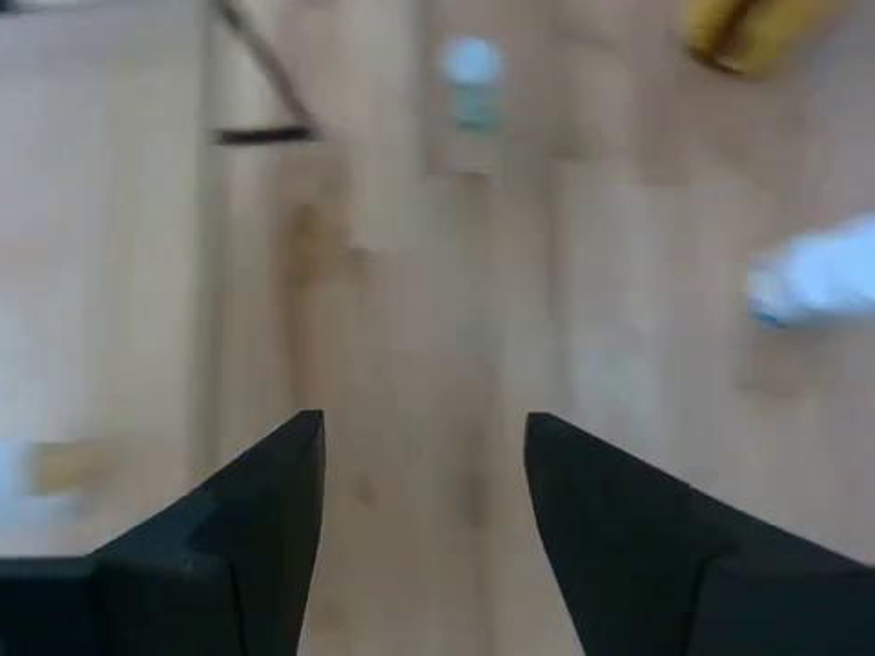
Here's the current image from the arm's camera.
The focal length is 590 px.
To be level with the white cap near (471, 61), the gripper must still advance 25.4 cm.
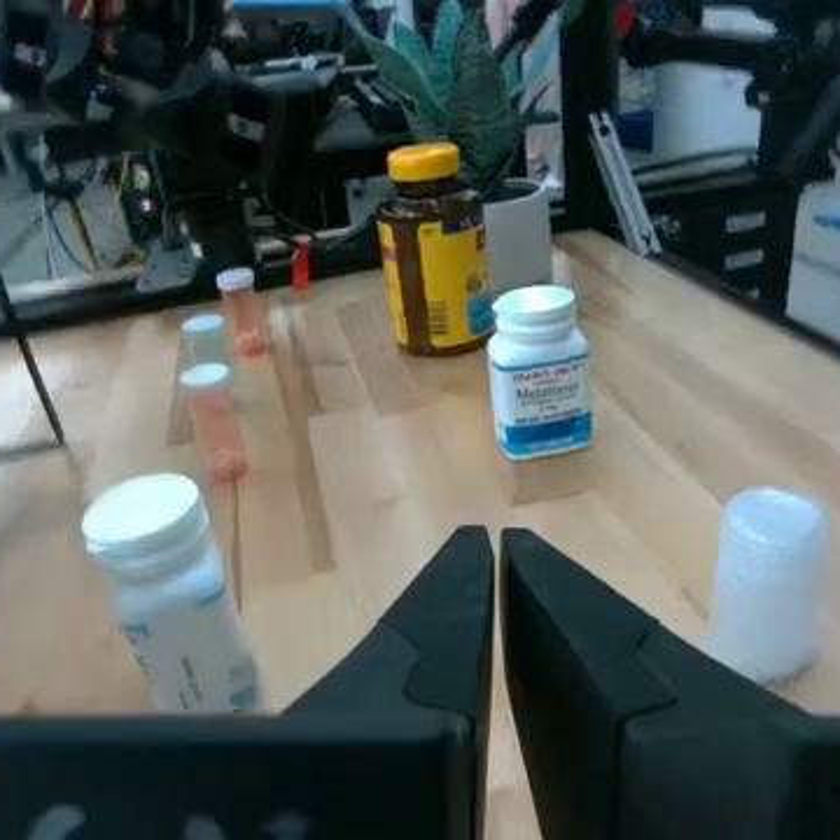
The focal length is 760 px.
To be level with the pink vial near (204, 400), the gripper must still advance 30.6 cm.
